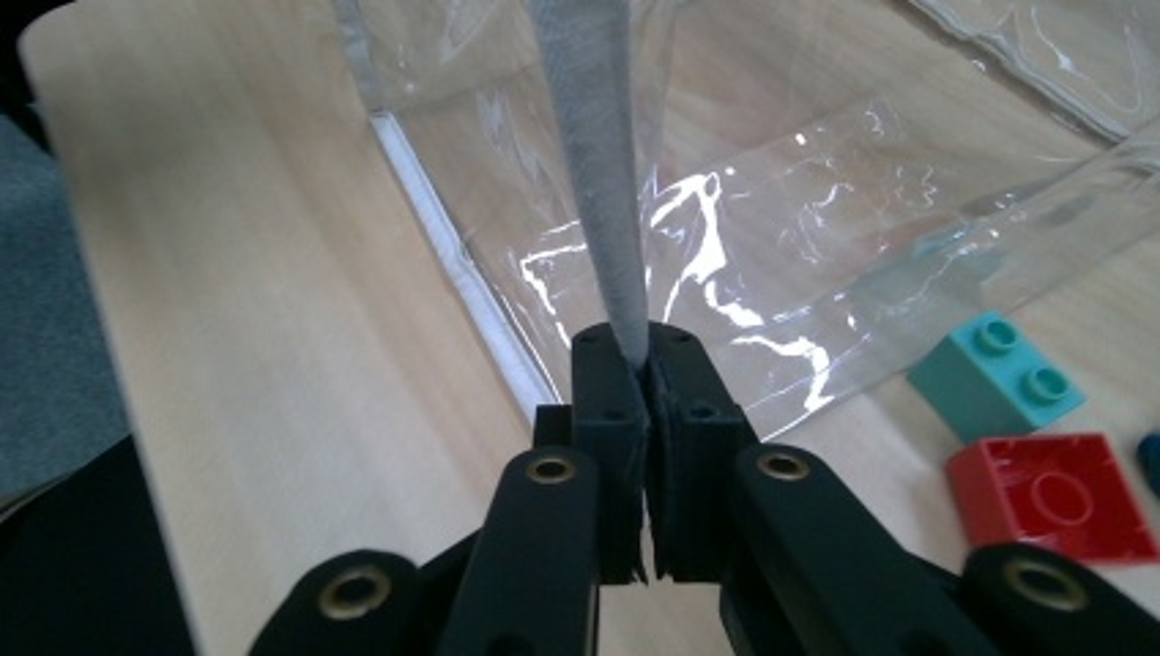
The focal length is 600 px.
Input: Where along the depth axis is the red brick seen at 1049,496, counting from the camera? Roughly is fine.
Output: 16 centimetres
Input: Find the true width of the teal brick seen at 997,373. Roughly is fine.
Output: 3 centimetres
